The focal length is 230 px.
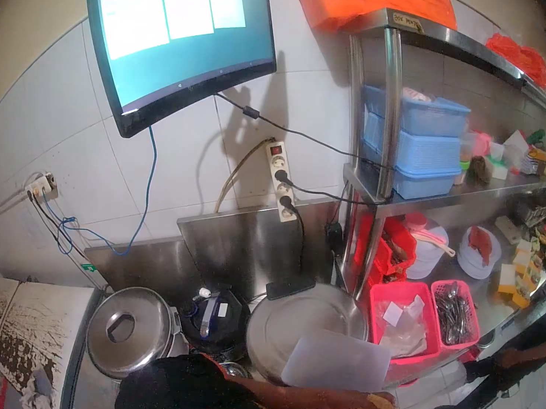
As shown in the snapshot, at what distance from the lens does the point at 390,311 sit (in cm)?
69.5

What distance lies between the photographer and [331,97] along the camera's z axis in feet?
2.009

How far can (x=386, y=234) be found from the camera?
882mm

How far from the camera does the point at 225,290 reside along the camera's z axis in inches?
34.84

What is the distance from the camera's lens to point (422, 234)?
77.0cm

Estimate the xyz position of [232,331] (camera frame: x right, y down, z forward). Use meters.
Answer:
(-0.154, 0.487, 0.765)

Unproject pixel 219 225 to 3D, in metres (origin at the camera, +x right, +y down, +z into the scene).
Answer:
(-0.260, 0.100, 1.090)

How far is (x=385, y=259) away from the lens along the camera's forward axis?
684mm

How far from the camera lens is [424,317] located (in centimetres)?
62.0

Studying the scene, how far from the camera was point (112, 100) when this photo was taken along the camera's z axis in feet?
0.573

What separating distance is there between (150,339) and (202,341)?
0.695 feet

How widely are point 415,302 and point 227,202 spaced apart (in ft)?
2.703

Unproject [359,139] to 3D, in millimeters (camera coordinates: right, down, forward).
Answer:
(266, -201, 646)

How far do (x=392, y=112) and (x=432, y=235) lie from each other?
1.927ft

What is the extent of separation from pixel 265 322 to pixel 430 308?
0.574 meters

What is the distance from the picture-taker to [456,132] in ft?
1.383
